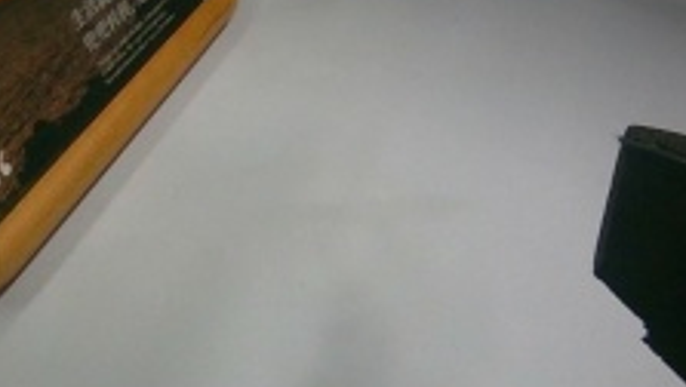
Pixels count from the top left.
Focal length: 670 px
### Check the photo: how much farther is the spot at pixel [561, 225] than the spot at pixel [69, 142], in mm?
Roughly 40 millimetres

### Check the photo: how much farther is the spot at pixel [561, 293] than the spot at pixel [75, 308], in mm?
Roughly 34 millimetres

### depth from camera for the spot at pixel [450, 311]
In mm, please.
Roughly 214 millimetres

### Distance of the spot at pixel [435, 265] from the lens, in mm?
Roughly 224 millimetres

